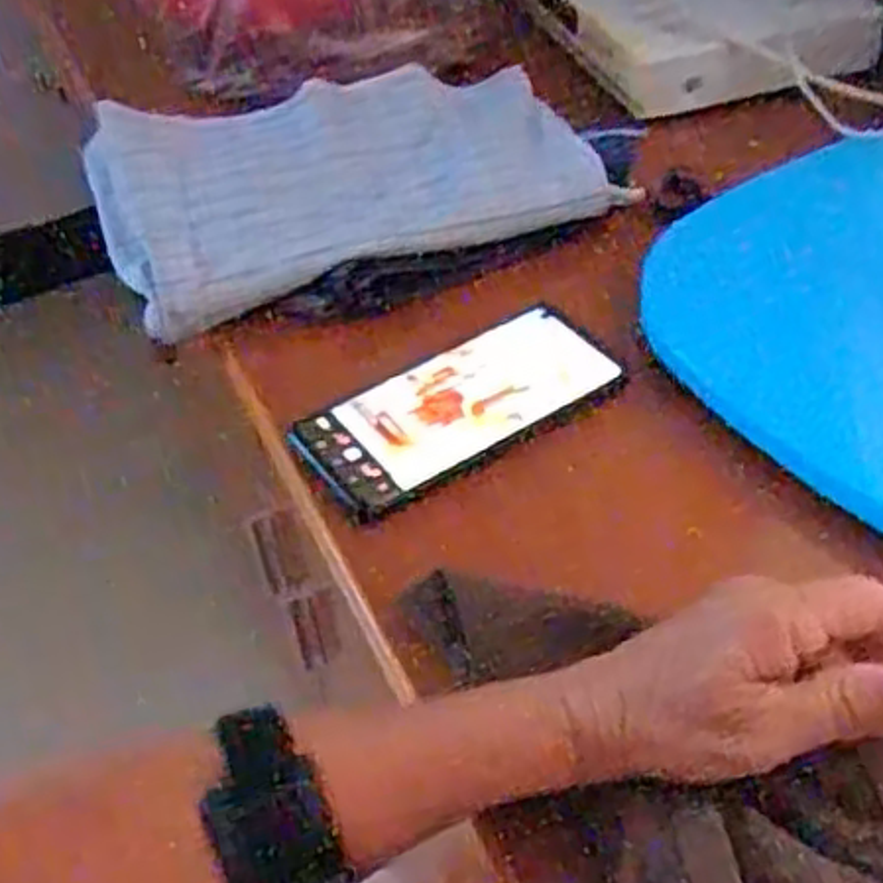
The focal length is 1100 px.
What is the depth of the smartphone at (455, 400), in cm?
54.1
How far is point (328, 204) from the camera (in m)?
0.661
